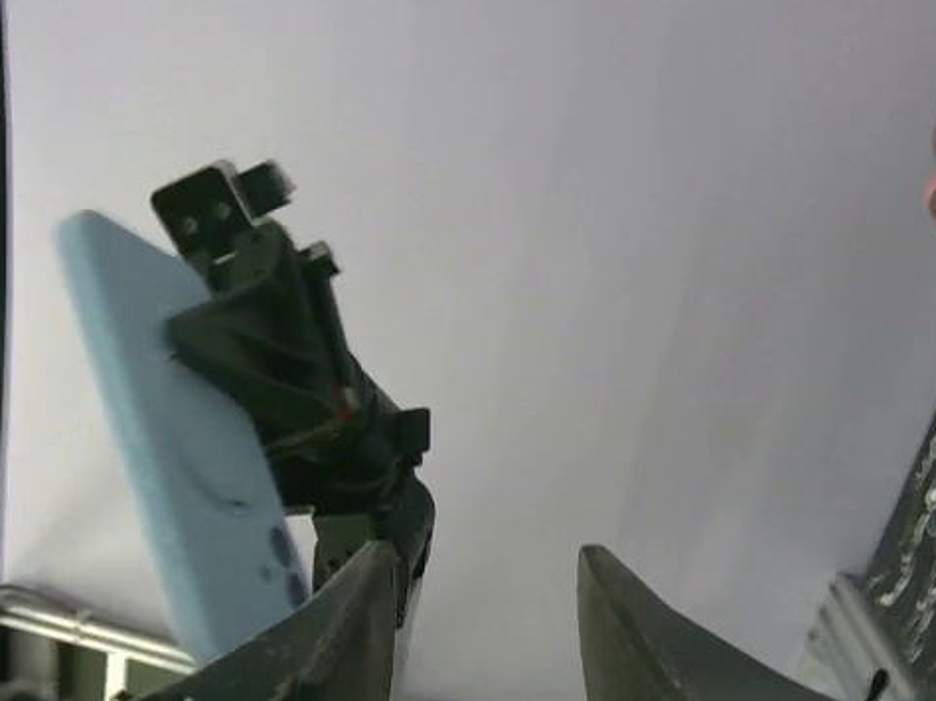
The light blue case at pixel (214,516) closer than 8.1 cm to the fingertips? no
